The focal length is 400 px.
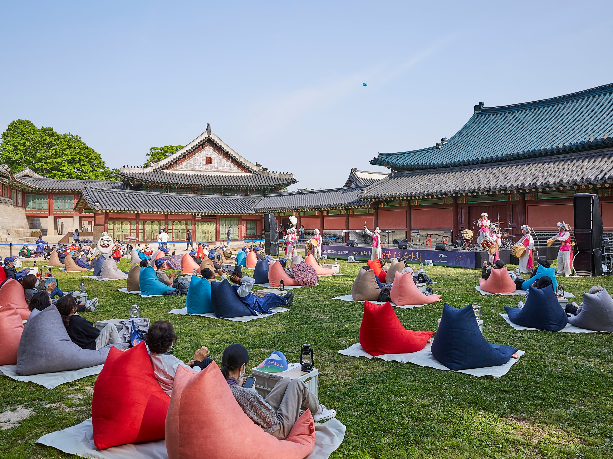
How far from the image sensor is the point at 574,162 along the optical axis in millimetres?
16689

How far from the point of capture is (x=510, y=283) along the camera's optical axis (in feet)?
29.0

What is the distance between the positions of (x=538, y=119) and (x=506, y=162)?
382cm

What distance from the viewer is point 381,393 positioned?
4013mm

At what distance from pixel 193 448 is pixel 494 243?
44.0ft

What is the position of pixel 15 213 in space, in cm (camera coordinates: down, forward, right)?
(-125, 3128, -2238)

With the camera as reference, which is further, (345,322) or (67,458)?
(345,322)

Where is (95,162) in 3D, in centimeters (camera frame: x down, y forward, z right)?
(-719, 4347, -2258)

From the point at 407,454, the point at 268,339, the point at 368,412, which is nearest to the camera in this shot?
the point at 407,454

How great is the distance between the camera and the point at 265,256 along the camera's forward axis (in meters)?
14.8

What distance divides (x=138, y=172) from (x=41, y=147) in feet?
60.1

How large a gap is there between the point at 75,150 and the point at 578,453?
4756 centimetres

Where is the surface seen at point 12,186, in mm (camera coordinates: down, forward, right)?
(-3259, 30876, -22294)

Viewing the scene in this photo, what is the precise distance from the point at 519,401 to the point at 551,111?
71.4 feet

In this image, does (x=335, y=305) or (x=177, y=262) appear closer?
(x=335, y=305)

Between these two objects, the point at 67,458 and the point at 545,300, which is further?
the point at 545,300

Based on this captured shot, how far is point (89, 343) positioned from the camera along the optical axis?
491 centimetres

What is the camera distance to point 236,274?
7.48 metres

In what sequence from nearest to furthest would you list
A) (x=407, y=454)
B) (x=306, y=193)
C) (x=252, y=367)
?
(x=407, y=454), (x=252, y=367), (x=306, y=193)

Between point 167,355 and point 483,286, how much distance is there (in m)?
7.72

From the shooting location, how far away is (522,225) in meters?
17.7

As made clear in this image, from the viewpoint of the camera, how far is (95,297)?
342 inches

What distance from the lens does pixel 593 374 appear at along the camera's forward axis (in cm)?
433
